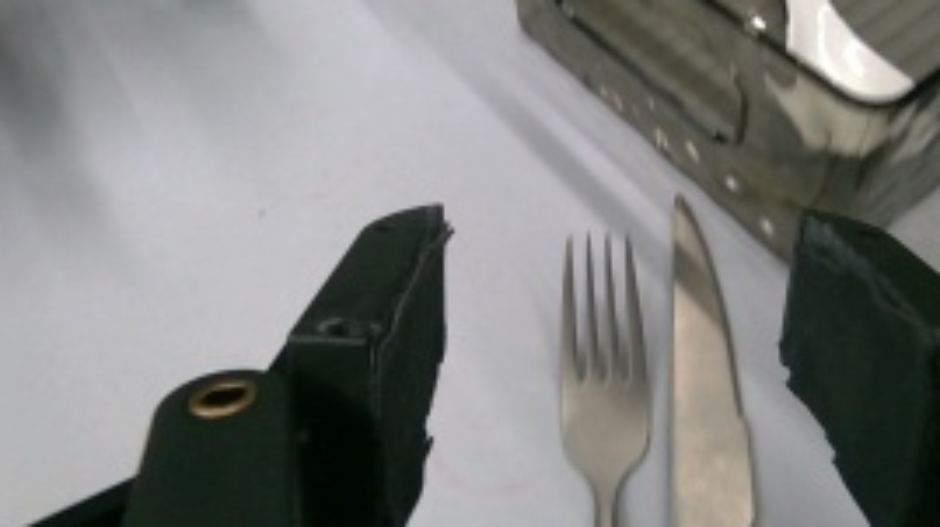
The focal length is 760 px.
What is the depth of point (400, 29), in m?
0.301
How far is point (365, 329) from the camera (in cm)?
7.1
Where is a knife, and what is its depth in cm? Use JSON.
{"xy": [707, 427], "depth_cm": 19.9}
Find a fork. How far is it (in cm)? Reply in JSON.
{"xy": [606, 378], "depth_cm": 20.9}
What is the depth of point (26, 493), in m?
0.211
